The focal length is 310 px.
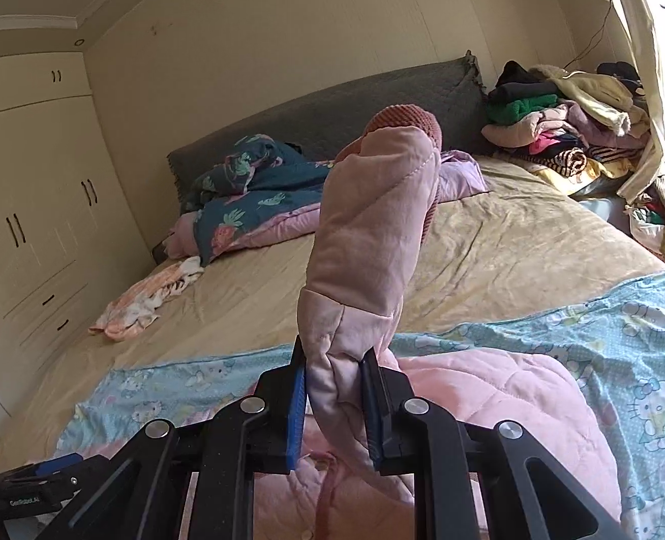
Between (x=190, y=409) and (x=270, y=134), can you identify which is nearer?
(x=190, y=409)

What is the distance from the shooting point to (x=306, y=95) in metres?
1.799

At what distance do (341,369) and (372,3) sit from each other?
2.295 m

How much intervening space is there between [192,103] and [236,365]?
2.136 meters

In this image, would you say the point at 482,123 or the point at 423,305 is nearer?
the point at 423,305

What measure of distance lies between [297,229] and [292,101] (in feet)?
3.824

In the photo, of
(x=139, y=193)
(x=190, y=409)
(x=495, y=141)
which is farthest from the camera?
(x=139, y=193)

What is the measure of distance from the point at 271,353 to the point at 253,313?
217 millimetres

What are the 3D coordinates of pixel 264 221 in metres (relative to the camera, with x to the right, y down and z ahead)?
(-0.262, -0.186, 1.177)

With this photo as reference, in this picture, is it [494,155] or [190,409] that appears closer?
[190,409]

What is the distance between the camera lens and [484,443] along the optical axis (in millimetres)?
63

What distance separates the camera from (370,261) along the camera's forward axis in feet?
0.324

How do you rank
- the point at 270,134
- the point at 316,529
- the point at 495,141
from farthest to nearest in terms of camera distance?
1. the point at 270,134
2. the point at 495,141
3. the point at 316,529

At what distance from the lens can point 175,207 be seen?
228.7cm

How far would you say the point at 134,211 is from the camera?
2.373 meters

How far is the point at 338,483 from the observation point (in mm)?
277

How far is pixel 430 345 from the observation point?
451 millimetres

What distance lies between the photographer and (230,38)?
5.510ft

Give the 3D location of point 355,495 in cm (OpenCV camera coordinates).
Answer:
(2.3, 23.0, 25.8)

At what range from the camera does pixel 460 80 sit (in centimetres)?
149.5

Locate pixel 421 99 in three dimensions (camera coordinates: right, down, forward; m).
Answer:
(0.524, -1.004, 1.588)

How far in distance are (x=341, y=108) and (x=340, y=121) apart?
81mm

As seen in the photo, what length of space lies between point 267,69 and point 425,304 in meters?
1.964
